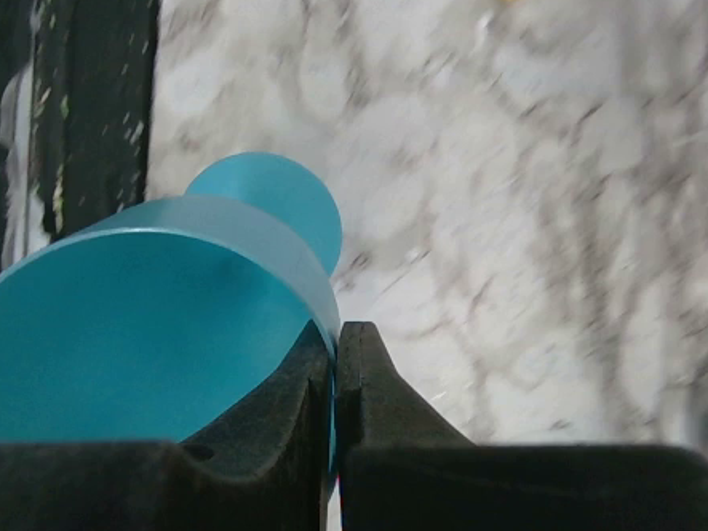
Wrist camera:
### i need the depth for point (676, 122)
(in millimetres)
343

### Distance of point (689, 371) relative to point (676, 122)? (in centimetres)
14

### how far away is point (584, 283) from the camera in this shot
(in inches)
14

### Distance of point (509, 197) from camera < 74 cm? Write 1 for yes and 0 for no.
1

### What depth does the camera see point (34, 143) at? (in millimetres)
347

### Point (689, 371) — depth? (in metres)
0.36

